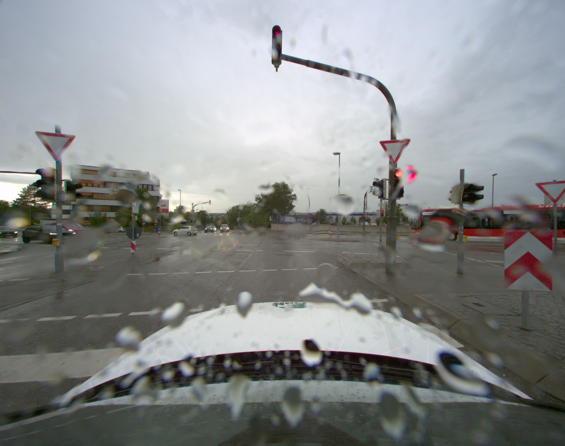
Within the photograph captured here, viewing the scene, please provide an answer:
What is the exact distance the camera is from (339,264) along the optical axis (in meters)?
7.75

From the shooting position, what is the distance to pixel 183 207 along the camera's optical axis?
128 ft

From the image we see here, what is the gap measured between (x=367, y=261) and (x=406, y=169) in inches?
129

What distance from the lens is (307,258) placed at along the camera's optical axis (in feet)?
29.9

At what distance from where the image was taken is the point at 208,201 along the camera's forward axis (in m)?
42.1

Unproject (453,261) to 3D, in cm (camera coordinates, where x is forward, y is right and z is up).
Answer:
(305, 241, -56)

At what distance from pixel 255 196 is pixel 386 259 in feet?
180

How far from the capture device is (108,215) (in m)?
56.6

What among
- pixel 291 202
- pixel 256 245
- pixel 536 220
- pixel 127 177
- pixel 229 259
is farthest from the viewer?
pixel 127 177

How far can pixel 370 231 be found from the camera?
33385 mm

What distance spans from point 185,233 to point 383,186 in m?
33.2

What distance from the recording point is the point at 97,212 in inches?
2191

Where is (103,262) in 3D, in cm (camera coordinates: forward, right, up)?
(824, -713, -156)

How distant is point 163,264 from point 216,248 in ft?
16.3

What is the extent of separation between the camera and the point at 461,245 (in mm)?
3048

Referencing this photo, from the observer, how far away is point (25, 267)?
27.0 feet

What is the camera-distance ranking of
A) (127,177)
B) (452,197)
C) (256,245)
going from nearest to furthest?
1. (452,197)
2. (256,245)
3. (127,177)

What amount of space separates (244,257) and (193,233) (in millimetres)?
27035

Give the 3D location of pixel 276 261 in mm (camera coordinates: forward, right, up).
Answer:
(8546, -399, -1586)

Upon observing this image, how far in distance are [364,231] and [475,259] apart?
29622mm

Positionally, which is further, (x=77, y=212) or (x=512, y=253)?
(x=77, y=212)

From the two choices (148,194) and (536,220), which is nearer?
(536,220)
